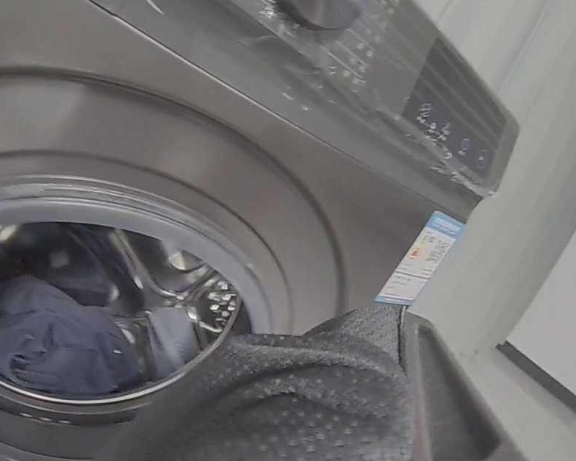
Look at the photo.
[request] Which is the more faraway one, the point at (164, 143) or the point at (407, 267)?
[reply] the point at (407, 267)
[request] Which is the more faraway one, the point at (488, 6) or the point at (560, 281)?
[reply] the point at (560, 281)
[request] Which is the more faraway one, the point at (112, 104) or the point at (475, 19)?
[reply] the point at (475, 19)
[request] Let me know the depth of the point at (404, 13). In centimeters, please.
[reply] about 22.9 centimeters
